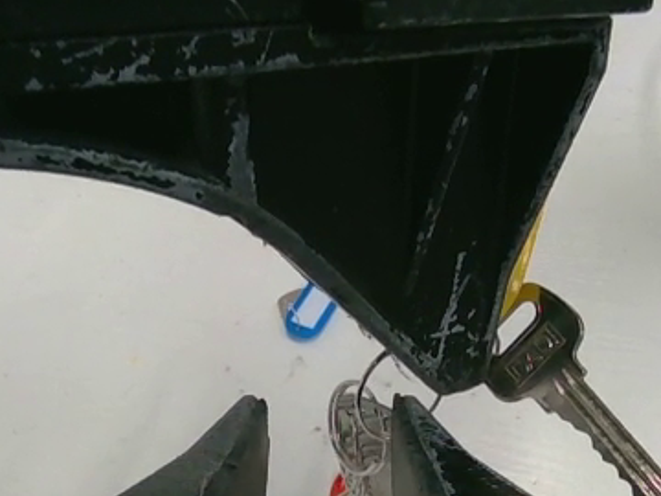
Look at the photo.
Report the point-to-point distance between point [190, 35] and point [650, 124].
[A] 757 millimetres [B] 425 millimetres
B
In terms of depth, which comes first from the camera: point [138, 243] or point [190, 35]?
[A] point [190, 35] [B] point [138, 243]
A
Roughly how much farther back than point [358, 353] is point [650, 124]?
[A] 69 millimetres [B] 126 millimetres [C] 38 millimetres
A
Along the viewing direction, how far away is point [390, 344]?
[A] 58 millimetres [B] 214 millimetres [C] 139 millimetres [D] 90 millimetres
C
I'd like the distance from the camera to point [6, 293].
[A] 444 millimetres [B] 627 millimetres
A
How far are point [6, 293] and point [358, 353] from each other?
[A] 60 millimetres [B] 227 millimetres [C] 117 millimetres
B
